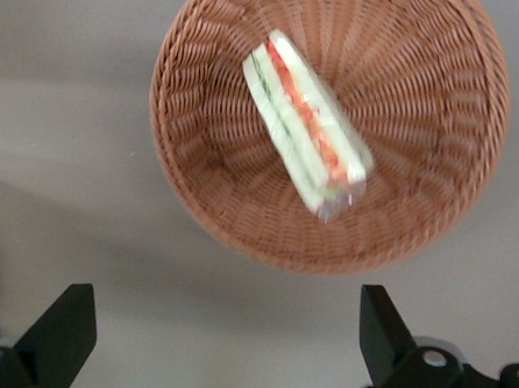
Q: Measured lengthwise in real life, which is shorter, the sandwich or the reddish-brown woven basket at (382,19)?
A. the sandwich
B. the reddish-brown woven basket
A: A.
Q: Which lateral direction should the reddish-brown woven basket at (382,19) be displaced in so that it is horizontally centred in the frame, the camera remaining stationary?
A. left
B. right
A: A.
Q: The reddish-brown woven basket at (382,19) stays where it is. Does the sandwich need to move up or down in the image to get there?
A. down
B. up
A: B.
